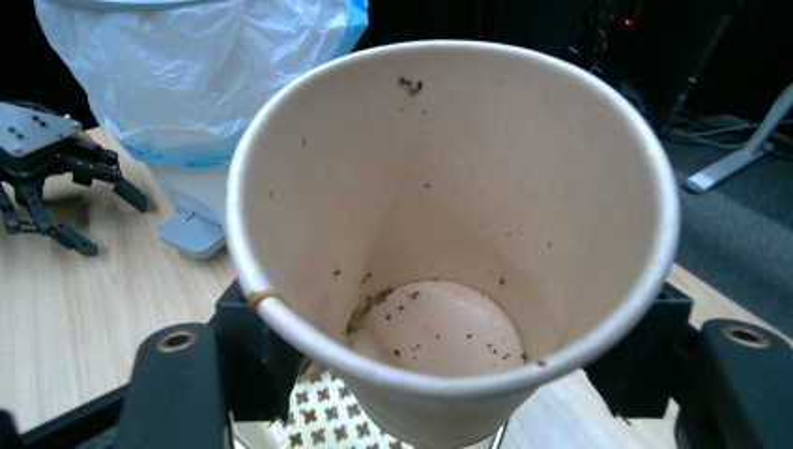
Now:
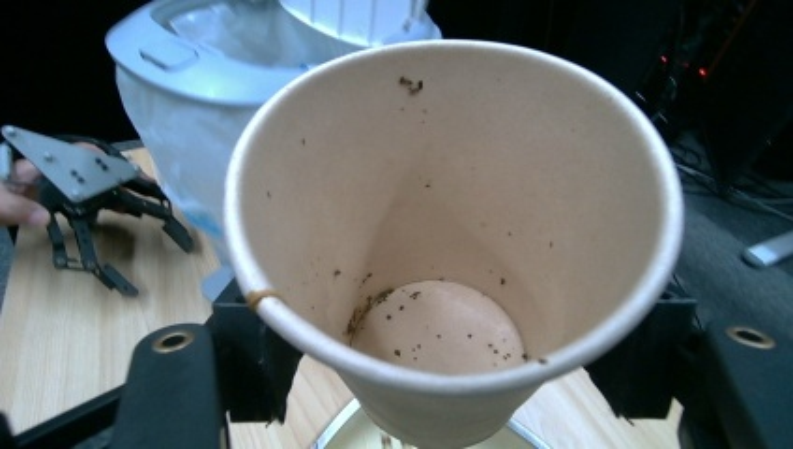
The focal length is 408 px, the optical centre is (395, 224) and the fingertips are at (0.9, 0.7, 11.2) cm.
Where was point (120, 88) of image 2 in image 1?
[40, 19]
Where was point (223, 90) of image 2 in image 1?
out of view
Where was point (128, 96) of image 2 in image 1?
[49, 25]
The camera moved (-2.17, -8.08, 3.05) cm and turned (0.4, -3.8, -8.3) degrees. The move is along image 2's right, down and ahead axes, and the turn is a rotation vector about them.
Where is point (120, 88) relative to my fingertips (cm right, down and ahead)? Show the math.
Same point in image 1: (40, 19)
Lens distortion: small
Without the rotation = (40, 19) rotated by (-0.4, 3.8, 8.3) degrees = (117, -12)
Parallax in y = -12 − 88 = -100 px
Pixels from centre = -12 − 224 = -236 px
Depth = (focal length × move down − pixels from centre × move ahead) ÷ parallax = (408 × (-8.08) − (-236) × 3.05) ÷ (-100) = (-3296.64 − (-719.8)) ÷ (-100) = -2576.84 ÷ (-100) = 25.8 cm
Right of the camera ≈ -17.6 cm
Down from the camera ≈ -8.7 cm
From the fingertips = (right, down, depth) − fingertips = (-17.6, -8.7, 25.8) − (0.9, 0.7, 11.2) = (-18.5, -9.4, 14.6) cm
Between the fingers? no
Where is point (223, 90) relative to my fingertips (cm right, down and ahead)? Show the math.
Same point in image 1: out of view, so can't triangulate
Estimated depth ≈ 21.5 cm
Right of the camera = (x − centre x) × depth ÷ focal length = (223 − 395) × 21.5 ÷ 408 = -9.1 cm
Down from the camera = (y − centre y) × depth ÷ focal length = (90 − 224) × 21.5 ÷ 408 = -7.1 cm
From the fingertips = (right, down, depth) − fingertips = (-9.1, -7.1, 21.5) − (0.9, 0.7, 11.2) = (-10.0, -7.8, 10.3) cm
Between the fingers? no
